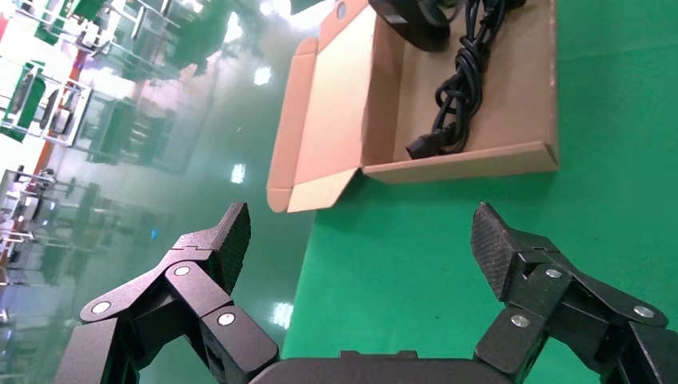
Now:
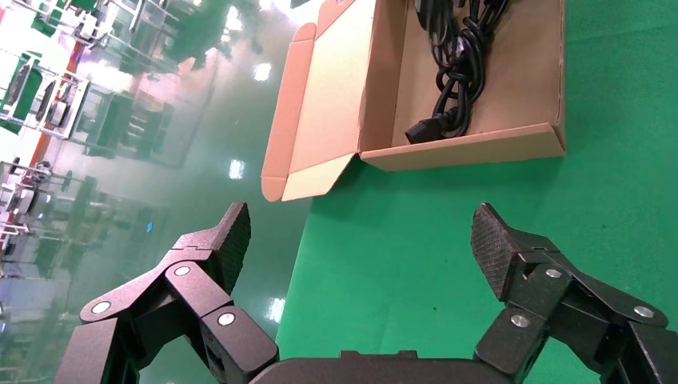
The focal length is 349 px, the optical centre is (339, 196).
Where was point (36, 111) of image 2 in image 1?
[40, 119]
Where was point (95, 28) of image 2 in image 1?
[97, 36]
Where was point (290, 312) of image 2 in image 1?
[297, 320]
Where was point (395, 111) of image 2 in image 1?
[396, 125]
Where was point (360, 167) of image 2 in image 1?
[363, 181]
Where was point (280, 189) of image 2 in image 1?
[285, 200]
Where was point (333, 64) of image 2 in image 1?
[335, 79]
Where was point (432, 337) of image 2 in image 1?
[434, 344]
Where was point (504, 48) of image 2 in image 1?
[499, 66]
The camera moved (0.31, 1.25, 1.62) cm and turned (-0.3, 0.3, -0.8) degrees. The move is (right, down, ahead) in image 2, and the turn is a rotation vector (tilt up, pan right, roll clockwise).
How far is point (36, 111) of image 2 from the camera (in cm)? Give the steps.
Same point in image 1: (40, 119)
Lens distortion: small
With the camera's turn undone = (40, 119) rotated by (0.3, -0.3, 0.8) degrees = (38, 113)
Disparity in x = 38 − 36 = 2 px, too small to triangulate
Depth by eye ≈ 415.0 cm
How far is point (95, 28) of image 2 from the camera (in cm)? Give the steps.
Same point in image 1: (97, 36)
Lens distortion: small
With the camera's turn undone = (97, 36) rotated by (0.3, -0.3, 0.8) degrees = (96, 30)
Disparity in y = 30 − 28 = 2 px, too small to triangulate
Depth by eye ≈ 431.9 cm
